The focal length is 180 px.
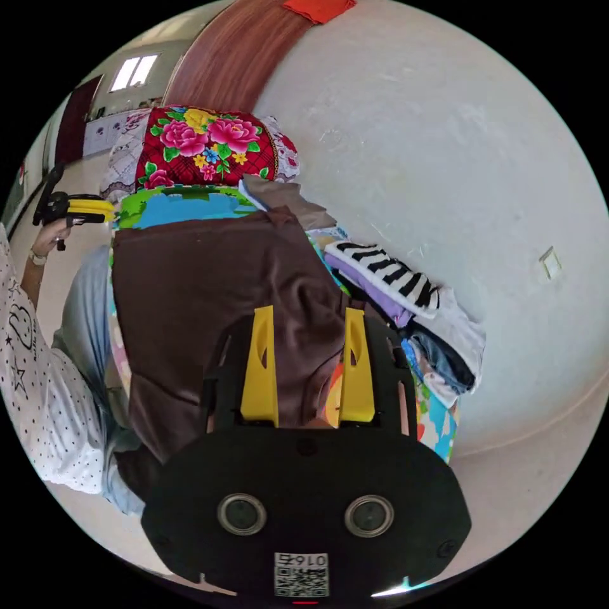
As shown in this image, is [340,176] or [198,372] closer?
[198,372]

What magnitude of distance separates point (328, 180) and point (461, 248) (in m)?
0.70

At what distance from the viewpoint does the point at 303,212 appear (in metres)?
0.65

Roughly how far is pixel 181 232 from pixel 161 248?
81 millimetres

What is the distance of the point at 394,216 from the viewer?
65.8cm

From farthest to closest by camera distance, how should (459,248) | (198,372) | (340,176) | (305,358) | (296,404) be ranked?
(340,176)
(459,248)
(305,358)
(296,404)
(198,372)

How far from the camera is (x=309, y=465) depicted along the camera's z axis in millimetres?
40

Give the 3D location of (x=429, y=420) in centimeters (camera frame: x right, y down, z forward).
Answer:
(37.2, 33.8, 39.8)

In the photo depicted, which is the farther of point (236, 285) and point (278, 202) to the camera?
point (278, 202)

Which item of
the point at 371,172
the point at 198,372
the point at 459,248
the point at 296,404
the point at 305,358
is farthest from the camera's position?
the point at 371,172

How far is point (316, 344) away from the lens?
0.39 meters

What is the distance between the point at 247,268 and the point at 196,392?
0.30m

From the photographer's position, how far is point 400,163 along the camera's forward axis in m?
0.54

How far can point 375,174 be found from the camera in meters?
0.63

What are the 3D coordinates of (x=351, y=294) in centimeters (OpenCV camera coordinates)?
(15.0, -4.8, 57.5)

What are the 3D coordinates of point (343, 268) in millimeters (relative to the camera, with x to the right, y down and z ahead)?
(124, -135, 577)

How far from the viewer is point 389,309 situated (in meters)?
0.52

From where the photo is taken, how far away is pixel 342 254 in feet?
1.88

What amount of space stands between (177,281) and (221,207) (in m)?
0.38

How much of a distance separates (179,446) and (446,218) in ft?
3.23

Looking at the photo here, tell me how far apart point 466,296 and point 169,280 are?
0.99 m

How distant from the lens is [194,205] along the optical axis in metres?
0.47
